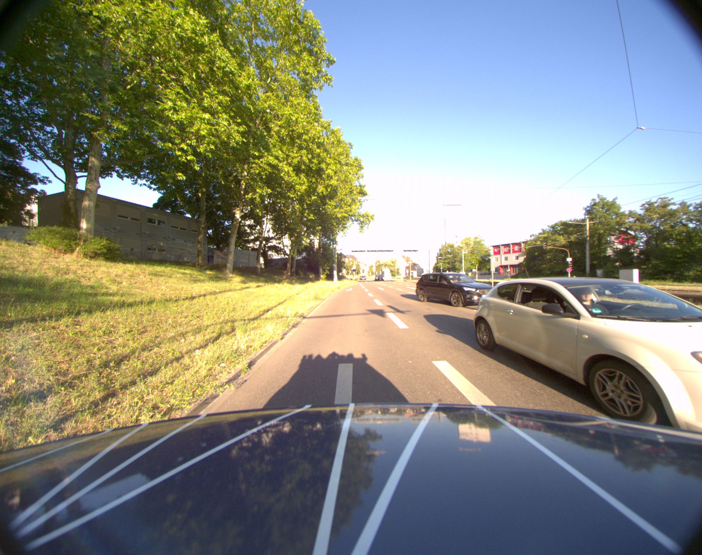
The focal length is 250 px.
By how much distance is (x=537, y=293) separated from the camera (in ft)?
12.5

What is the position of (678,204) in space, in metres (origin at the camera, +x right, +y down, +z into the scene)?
(48.51, -11.24, 36.68)

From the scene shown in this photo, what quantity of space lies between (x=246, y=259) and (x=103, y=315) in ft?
114

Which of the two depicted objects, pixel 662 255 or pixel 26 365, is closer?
pixel 26 365

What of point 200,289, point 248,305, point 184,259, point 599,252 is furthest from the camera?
point 599,252

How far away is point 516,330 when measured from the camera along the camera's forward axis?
3898 mm

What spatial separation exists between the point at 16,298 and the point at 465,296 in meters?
13.8

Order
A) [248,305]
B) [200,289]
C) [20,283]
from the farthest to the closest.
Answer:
[200,289], [248,305], [20,283]

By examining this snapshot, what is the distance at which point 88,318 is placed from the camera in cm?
573

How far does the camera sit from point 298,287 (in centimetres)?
2580

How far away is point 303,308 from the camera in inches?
502

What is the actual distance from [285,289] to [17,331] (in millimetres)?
18255

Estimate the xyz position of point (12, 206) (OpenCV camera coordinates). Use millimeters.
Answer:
(-25827, -5594, 18700)

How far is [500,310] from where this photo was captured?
4.46m

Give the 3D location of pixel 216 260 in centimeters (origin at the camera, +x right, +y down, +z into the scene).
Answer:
(-1774, -262, 3223)

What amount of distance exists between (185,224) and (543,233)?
65.5 meters

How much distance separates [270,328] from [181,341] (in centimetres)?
249

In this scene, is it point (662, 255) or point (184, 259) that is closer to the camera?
point (184, 259)

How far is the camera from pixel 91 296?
7.15 meters

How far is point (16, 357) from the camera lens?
3.78m

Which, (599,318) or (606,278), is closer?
(599,318)

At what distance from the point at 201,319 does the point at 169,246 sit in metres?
25.6

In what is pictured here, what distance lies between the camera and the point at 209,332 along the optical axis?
6.81 meters
